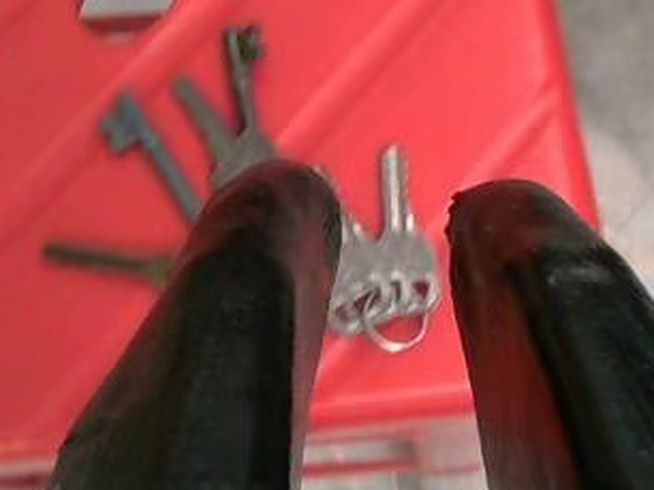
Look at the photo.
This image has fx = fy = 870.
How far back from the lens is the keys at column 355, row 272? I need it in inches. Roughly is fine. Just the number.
9

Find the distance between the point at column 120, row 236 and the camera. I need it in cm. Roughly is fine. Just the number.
24

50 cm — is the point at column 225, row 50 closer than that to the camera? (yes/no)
Yes

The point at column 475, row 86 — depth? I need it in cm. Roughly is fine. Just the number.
25

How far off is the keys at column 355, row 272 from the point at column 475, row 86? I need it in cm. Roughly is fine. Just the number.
7

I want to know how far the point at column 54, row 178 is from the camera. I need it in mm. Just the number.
248

